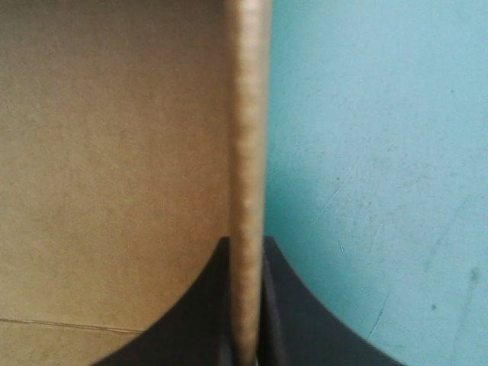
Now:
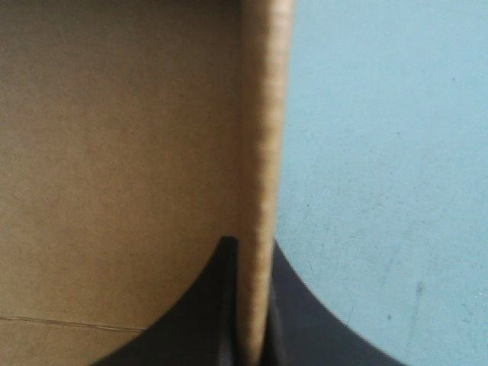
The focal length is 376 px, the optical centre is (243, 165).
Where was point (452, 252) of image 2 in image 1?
out of view
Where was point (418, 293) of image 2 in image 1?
[472, 280]
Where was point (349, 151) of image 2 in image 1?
[389, 115]
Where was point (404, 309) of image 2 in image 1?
[453, 298]
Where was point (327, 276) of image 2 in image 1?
[359, 258]
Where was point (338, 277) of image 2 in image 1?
[372, 260]
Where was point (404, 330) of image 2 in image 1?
[452, 323]
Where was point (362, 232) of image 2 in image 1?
[403, 208]
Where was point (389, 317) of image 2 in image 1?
[433, 307]
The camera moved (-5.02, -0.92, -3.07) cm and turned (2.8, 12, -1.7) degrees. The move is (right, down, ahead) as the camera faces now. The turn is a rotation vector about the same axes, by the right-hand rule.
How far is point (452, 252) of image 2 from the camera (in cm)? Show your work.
Same point in image 1: out of view, so can't triangulate
Depth by eye ≈ 34.7 cm
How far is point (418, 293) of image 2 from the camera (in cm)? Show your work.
Same point in image 1: (472, 280)
Lens distortion: small
Without the rotation = (472, 280) rotated by (-2.8, -12, 1.7) degrees = (374, 294)
Disparity in x = 374 - 418 = -44 px
Pixels from centre = 374 - 243 = 131 px
Depth = (focal length · move right - pixels from centre · move ahead) / disparity = (376 · (-5.02) - 131 · (-3.07)) / (-44) = (-1887.52 - (-402.17)) / (-44) = -1485.35 / (-44) = 33.8 cm
